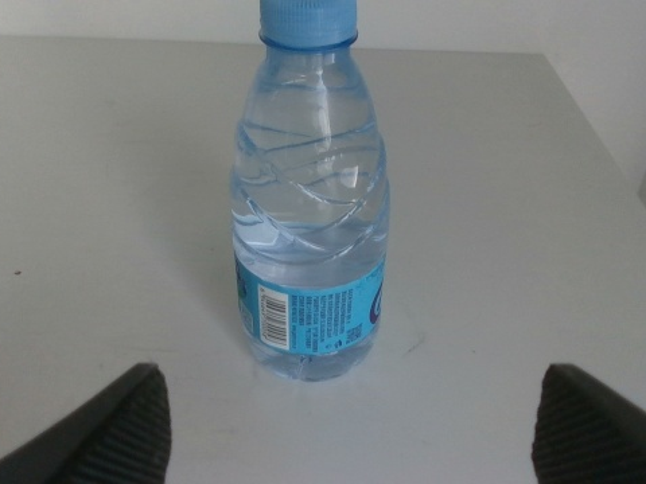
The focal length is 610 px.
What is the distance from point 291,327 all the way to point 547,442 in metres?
0.151

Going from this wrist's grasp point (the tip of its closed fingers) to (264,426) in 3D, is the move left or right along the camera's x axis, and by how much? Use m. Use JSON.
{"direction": "left", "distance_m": 0.032}

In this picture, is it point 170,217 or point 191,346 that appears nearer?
point 191,346

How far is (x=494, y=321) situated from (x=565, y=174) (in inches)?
6.70

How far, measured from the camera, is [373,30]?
0.596 m

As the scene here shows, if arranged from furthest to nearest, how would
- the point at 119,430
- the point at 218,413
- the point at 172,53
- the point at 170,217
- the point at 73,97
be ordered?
the point at 172,53, the point at 73,97, the point at 170,217, the point at 218,413, the point at 119,430

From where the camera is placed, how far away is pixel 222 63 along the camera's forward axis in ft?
1.847

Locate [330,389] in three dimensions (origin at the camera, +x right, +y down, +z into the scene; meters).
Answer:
(0.003, 0.068, 0.281)

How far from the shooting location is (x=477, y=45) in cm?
60.4

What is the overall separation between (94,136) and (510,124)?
0.322 m

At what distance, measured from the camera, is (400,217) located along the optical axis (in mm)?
387

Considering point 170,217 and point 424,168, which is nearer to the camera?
point 170,217

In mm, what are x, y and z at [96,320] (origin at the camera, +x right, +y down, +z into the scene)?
(-114, 40, 308)

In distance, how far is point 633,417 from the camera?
9.3cm

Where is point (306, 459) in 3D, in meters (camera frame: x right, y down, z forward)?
(-0.007, 0.090, 0.253)

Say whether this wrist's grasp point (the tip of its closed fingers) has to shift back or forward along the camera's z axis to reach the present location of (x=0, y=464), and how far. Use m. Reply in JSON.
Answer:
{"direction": "back", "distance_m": 0.039}

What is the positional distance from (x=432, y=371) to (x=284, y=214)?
0.391 feet

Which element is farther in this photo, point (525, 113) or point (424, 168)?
point (525, 113)

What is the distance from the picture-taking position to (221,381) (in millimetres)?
282

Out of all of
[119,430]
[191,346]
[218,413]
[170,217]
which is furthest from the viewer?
[170,217]

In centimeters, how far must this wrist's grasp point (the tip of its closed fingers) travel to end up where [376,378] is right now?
17.2

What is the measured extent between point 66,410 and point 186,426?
5.3 centimetres

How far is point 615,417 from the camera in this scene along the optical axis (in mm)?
93

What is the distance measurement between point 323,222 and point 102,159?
0.843ft

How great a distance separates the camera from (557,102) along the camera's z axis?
52.5 cm

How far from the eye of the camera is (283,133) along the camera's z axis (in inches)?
8.29

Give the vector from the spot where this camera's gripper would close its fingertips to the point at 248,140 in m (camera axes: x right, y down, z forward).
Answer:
(-0.034, -0.068, 0.102)
